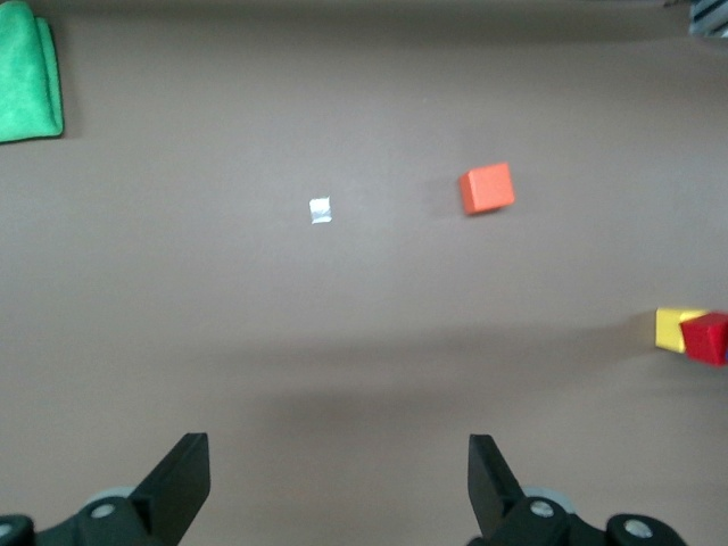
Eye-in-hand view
Which object has less sideways clearance from the picture's left border, the yellow block located at (x=668, y=334) or the orange-red cube located at (x=486, y=187)? Answer: the orange-red cube
On a mirror-reversed display of this view, which side of the orange-red cube located at (x=486, y=187) would the yellow block located at (x=668, y=334) show up on, right or left? Answer: left
